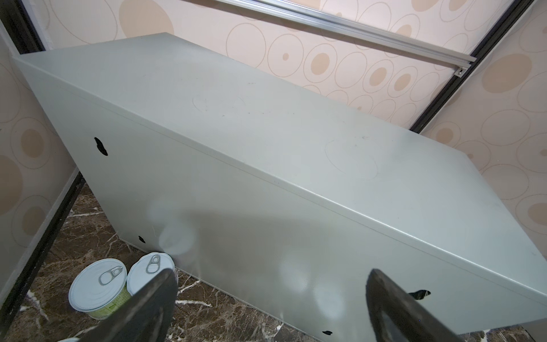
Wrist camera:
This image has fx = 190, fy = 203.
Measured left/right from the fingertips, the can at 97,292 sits 11.0 inches left.
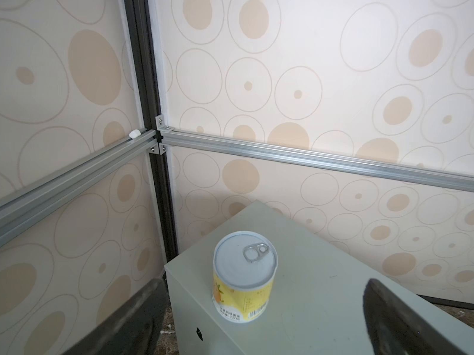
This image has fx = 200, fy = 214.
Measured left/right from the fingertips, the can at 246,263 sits 0.7 inches left.
